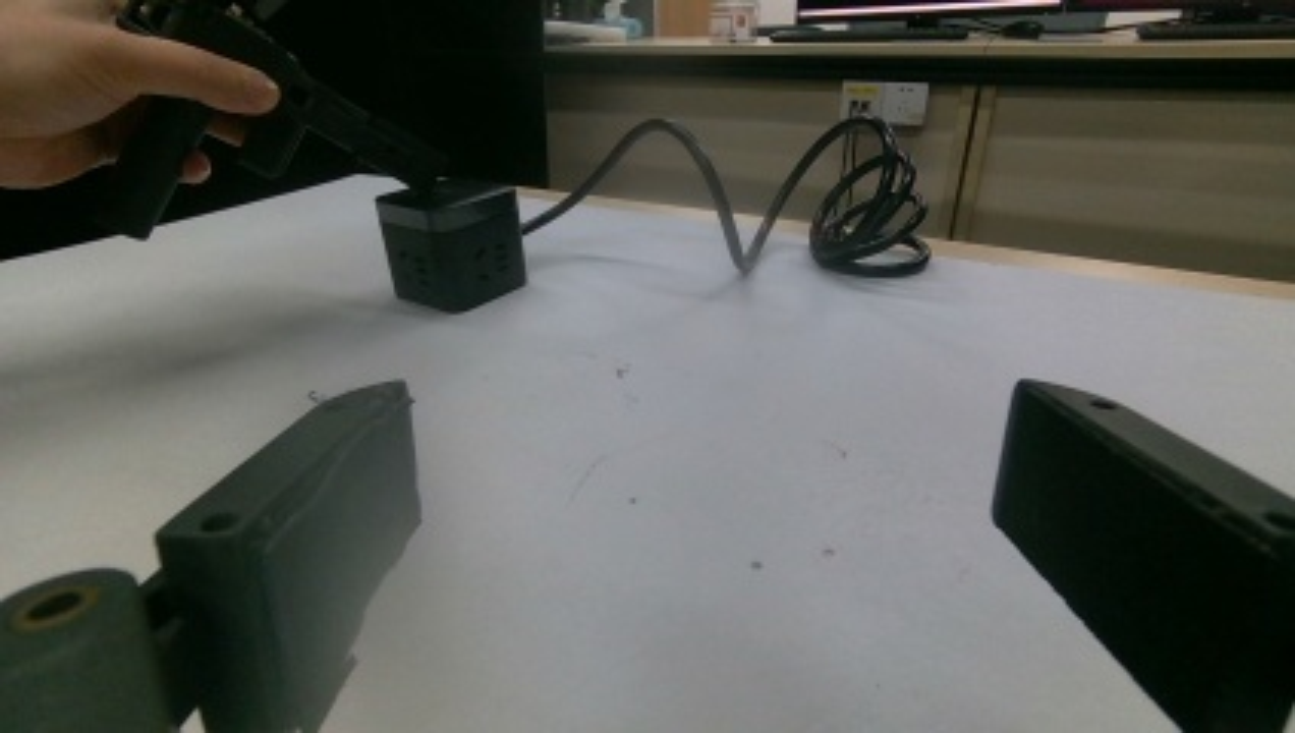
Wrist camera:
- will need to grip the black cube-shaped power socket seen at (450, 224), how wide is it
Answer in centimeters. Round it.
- around 7 centimeters
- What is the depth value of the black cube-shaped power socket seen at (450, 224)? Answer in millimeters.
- around 334 millimeters
